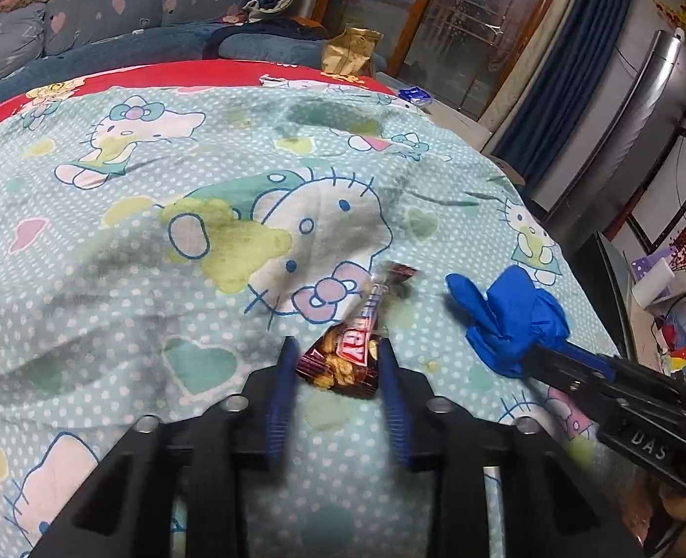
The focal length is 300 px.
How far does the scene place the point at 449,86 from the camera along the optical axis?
1.85 meters

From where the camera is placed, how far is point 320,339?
12.4 centimetres

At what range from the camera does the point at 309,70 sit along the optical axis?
1.346 feet

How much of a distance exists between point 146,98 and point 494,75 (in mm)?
2333

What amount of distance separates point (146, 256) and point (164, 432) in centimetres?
6.9

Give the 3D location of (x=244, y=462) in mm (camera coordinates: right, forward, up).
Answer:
(-25, 63, -47)

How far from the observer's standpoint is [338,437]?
4.06 inches

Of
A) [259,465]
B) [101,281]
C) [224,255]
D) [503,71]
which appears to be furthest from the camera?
[503,71]

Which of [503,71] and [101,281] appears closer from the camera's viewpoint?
[101,281]

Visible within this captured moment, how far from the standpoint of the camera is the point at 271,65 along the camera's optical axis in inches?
15.14

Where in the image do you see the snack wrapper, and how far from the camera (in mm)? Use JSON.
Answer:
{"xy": [348, 343], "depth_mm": 120}

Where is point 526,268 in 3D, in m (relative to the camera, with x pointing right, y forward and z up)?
(0.154, 0.219, 0.008)

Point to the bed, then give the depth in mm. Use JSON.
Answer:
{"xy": [144, 245], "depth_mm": 100}

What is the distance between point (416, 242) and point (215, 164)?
136 mm

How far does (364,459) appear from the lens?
10.0 cm

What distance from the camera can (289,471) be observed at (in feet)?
0.29

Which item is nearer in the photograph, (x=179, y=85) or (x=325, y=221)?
(x=325, y=221)

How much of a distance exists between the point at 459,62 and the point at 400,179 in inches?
91.35

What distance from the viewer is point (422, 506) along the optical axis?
0.09 meters
